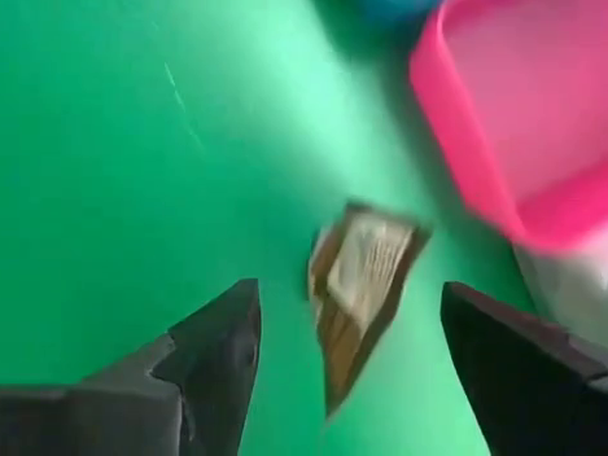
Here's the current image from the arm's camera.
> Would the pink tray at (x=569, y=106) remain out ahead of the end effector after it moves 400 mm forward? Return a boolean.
false
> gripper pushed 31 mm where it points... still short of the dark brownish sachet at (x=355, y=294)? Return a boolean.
true
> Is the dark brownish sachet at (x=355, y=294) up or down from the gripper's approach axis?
The gripper should go down.
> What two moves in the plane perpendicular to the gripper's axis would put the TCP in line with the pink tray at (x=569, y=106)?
Go 140 mm right and 34 mm up.
